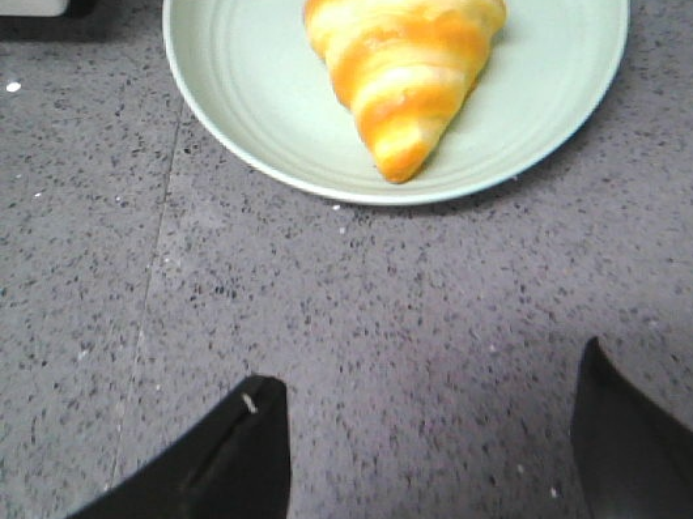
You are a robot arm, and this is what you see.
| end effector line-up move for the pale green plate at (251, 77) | left 77 millimeters, up 39 millimeters |
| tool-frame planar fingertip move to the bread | left 9 millimeters, up 65 millimeters |
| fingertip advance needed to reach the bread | 163 millimeters |
